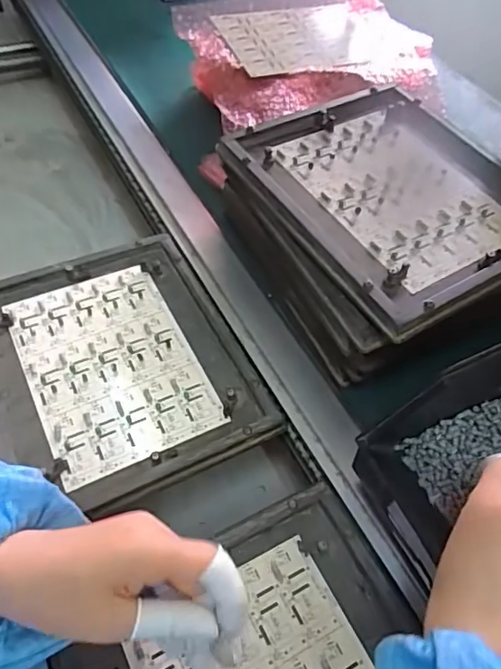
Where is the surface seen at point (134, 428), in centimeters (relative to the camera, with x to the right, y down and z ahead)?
(-8.8, 7.5, 40.6)

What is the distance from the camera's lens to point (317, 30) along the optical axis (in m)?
0.645

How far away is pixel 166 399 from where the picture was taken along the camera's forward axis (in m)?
0.421

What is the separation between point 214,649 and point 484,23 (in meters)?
1.947

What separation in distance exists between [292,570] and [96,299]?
29.5 centimetres

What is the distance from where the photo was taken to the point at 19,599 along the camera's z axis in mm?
262

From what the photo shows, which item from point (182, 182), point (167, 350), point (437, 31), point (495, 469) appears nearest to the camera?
point (495, 469)

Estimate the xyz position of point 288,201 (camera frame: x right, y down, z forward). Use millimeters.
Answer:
(31, -102, 413)

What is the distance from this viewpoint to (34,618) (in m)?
0.262

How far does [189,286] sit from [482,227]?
261mm

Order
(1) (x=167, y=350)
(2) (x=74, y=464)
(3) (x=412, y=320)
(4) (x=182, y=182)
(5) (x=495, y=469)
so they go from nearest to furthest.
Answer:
1. (5) (x=495, y=469)
2. (3) (x=412, y=320)
3. (2) (x=74, y=464)
4. (1) (x=167, y=350)
5. (4) (x=182, y=182)

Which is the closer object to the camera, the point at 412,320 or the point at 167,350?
the point at 412,320

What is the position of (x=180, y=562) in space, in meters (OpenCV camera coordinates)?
(-0.036, 0.118, 0.263)

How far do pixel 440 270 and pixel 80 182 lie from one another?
575mm

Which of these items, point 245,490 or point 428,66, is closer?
point 245,490

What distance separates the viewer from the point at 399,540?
31.2 cm

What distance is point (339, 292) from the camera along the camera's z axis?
1.219 ft

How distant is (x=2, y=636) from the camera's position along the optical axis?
275 millimetres

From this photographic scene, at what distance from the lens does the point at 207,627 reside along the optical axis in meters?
0.268

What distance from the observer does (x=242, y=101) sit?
57.8 cm

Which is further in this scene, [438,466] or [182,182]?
[182,182]

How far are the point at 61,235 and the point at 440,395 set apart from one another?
22.13 inches

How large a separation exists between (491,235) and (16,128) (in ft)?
2.507
